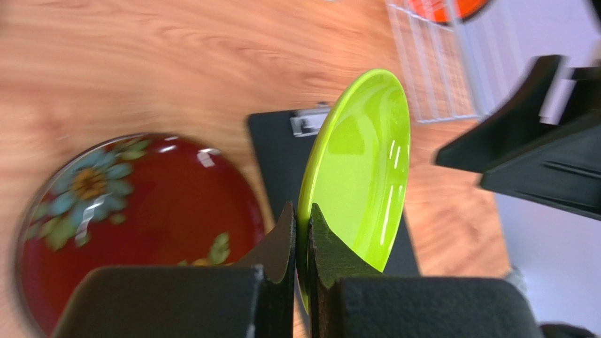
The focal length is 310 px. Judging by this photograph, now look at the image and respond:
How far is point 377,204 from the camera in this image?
225mm

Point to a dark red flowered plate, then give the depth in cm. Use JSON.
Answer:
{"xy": [141, 211], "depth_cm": 21.0}

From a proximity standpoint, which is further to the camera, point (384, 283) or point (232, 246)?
point (232, 246)

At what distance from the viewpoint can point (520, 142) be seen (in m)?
0.239

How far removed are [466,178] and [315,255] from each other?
61.2cm

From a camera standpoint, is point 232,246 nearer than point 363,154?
No

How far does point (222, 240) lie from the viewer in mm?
244

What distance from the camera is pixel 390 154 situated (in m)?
0.222

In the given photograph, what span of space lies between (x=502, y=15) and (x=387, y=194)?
737 millimetres

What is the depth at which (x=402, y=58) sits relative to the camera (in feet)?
1.718

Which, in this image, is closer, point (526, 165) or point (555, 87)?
point (526, 165)

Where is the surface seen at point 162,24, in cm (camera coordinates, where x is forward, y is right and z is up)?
(25.3, -11.9, 12.4)

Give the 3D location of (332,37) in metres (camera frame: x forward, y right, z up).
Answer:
(0.404, 0.037, 0.178)

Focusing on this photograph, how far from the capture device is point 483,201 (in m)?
0.649

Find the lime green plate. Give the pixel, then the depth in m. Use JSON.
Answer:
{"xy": [363, 169], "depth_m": 0.203}

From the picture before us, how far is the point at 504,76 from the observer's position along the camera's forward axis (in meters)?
0.714

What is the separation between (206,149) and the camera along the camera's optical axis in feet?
0.786

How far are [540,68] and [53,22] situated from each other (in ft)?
1.165

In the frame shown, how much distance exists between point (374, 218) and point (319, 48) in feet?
0.815
